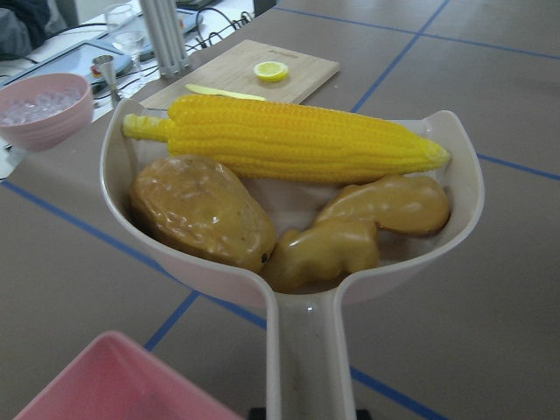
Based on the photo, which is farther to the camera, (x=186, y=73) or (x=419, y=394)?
(x=186, y=73)

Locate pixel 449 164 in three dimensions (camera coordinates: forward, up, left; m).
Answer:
(0.251, 0.030, -0.104)

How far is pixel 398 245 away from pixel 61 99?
1241mm

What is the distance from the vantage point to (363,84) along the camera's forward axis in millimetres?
770

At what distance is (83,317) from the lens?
0.448 m

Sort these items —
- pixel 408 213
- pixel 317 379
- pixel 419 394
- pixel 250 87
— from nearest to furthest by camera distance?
pixel 317 379
pixel 408 213
pixel 419 394
pixel 250 87

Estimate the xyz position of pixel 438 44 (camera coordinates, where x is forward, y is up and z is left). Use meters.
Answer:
(0.875, 0.363, -0.341)

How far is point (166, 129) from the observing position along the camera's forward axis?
24.6 cm

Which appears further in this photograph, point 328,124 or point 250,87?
point 250,87

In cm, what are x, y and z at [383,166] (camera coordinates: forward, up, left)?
(24.5, 2.8, -6.2)

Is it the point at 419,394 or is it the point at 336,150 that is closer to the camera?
the point at 336,150

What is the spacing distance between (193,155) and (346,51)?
2.430 feet

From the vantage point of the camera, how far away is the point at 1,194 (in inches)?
23.69

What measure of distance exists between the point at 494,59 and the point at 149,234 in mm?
839

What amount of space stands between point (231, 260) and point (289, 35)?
86.8 centimetres

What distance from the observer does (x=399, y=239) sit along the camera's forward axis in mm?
245

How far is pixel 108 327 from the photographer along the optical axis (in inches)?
17.19

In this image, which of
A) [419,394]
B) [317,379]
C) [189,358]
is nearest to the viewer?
[317,379]

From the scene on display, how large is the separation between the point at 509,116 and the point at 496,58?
220 mm

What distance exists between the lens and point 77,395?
0.316m

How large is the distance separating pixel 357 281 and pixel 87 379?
0.259 m

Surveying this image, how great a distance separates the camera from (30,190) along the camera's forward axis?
606mm

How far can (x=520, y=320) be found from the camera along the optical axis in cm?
41.6
